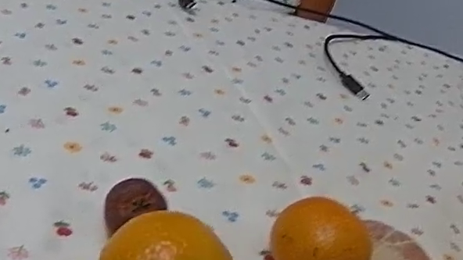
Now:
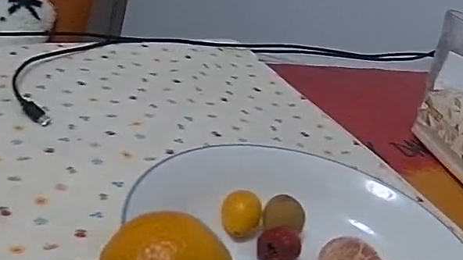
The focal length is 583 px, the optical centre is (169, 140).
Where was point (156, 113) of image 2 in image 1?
[442, 110]
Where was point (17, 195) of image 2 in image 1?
[367, 156]
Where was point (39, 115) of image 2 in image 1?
[358, 90]
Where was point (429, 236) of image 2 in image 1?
out of view
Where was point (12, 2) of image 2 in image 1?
out of view
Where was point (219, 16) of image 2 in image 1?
[406, 32]
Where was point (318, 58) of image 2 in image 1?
out of view
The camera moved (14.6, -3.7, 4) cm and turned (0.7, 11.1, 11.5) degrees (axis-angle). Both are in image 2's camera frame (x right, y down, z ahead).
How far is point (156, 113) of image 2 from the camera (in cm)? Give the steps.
In image 1: (442, 110)
Lens distortion: too large to triangulate
Estimated depth ≈ 46.1 cm
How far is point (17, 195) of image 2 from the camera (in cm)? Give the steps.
In image 1: (367, 156)
Lens distortion: too large to triangulate
Estimated depth ≈ 33.4 cm
